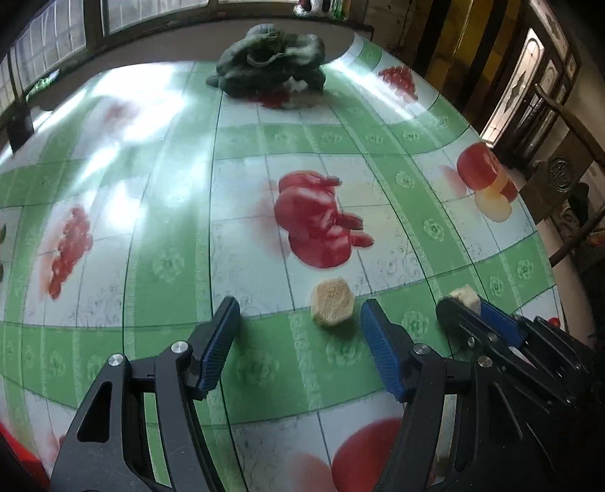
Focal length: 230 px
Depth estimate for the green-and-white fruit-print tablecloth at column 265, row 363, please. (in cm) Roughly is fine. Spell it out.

Eleven centimetres

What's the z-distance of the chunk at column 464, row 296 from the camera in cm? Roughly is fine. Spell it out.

Twelve centimetres

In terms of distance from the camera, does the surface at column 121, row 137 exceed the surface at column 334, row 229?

Yes

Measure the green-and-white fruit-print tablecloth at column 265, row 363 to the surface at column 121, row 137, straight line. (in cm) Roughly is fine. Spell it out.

Twenty-nine centimetres

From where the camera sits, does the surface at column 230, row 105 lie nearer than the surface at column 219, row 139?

No

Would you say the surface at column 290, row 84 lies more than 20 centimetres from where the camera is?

Yes

